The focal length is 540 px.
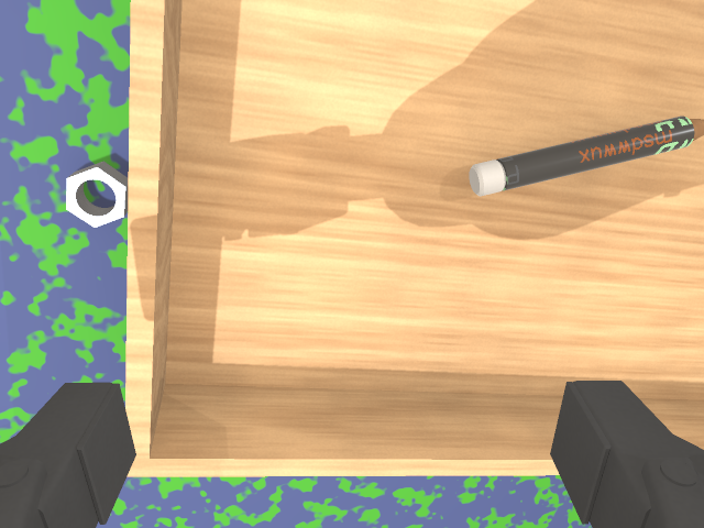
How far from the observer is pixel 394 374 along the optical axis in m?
0.20

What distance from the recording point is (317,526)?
23.2 cm

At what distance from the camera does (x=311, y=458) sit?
166mm

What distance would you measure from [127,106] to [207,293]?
63 mm

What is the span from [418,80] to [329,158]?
3.6cm

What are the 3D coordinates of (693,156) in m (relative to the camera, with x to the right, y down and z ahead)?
(0.120, -0.038, 0.194)

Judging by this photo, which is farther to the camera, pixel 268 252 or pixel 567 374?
pixel 567 374

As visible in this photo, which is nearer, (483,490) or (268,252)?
(268,252)

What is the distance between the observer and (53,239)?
0.17 m

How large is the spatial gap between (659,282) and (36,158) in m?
0.22

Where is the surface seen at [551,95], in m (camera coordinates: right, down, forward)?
(0.064, -0.054, 0.175)

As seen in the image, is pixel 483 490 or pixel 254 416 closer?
pixel 254 416

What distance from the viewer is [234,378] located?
0.19 m

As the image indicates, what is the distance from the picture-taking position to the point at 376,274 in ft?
0.62

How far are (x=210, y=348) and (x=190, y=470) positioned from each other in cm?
4.2

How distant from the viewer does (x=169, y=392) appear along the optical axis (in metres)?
0.18

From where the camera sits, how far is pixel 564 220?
0.637 ft
